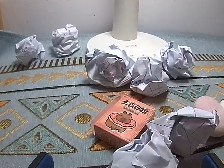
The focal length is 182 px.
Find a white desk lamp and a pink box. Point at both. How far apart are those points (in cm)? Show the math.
White desk lamp: at (128, 20), depth ~ 31.1 cm
Pink box: at (123, 122), depth ~ 17.2 cm
Gap across the image ~ 16.9 cm
Depth gap = 31.1 - 17.2 = 13.9 cm
Total distance = sqrt(gap across the image**2 + depth gap**2) = sqrt(16.9**2 + 13.9**2) = 21.9 cm
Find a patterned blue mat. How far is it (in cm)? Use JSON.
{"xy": [16, 129], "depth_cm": 17.8}
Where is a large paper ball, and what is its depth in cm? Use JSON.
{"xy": [157, 155], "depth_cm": 10.7}
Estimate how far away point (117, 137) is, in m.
0.16
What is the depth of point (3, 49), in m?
0.30
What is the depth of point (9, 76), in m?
0.26
